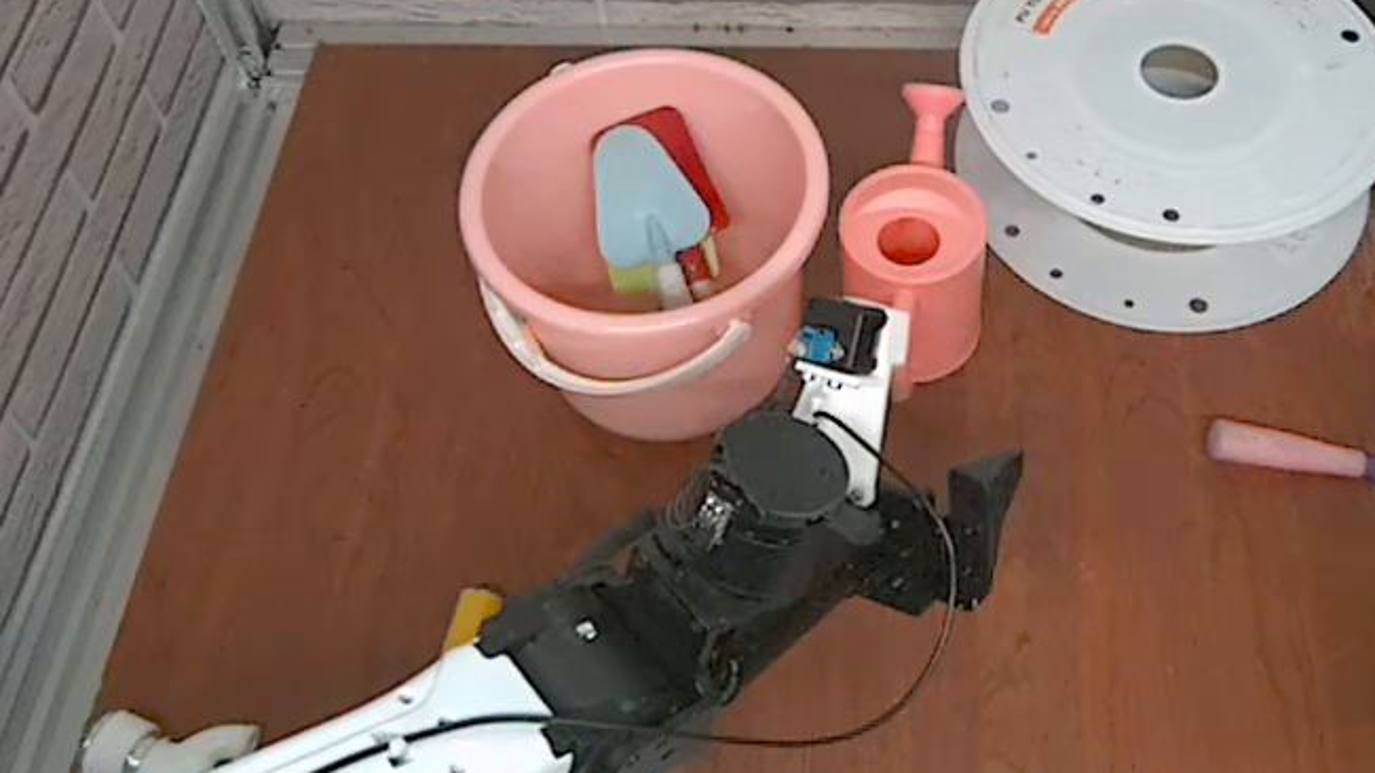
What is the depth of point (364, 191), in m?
1.151
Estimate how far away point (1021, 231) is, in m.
1.119
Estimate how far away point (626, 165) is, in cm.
99.6
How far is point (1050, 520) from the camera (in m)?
0.964
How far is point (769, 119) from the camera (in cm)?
94.6
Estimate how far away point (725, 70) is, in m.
0.959
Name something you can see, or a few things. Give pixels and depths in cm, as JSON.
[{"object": "white cable spool", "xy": [1162, 132], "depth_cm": 104.2}]
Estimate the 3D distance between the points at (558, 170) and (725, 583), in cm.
42.1
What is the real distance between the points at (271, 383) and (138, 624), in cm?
17.1
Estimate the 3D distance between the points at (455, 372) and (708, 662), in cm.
48.3
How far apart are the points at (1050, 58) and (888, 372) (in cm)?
43.6
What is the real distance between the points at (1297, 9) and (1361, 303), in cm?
21.9
